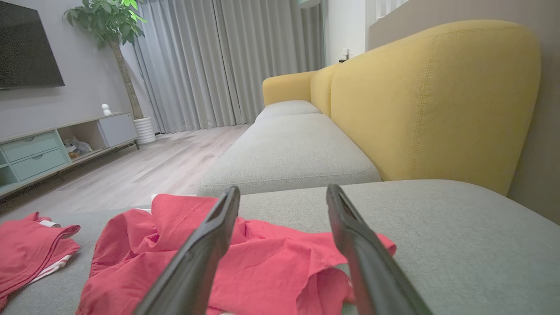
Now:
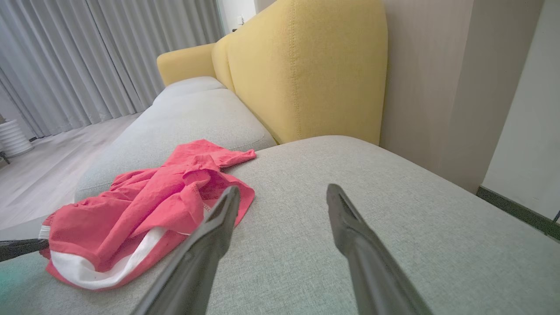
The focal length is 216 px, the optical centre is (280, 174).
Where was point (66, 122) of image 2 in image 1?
[182, 124]
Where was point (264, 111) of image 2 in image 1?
[368, 141]
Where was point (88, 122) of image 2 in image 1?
[198, 127]
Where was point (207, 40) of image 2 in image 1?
[308, 67]
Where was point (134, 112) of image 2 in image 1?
[234, 124]
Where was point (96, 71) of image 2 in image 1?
[213, 87]
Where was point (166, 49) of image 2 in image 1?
[271, 73]
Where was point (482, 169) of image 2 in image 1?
out of view
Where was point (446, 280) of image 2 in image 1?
out of view
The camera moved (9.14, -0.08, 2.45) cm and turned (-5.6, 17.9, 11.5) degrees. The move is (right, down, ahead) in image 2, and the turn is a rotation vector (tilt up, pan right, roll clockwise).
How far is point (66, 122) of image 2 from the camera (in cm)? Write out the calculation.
Same point in image 1: (182, 124)
Lens distortion: too large to triangulate
Estimated depth ≈ 289.8 cm
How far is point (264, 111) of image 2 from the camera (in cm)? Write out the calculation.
Same point in image 1: (368, 141)
Lens distortion: small
With the camera's turn undone = (368, 141) rotated by (5.6, -17.9, -11.5) degrees = (288, 112)
Shift in x = 288 − 264 = 24 px
Pixels from centre = 288 − 280 = 8 px
Depth = (focal length × move right − pixels from centre × move ahead) / shift = (216 × 9.14 − 8 × 2.45) / 24 = (1974.24 − 19.6) / 24 = 1954.64 / 24 = 81.4 cm
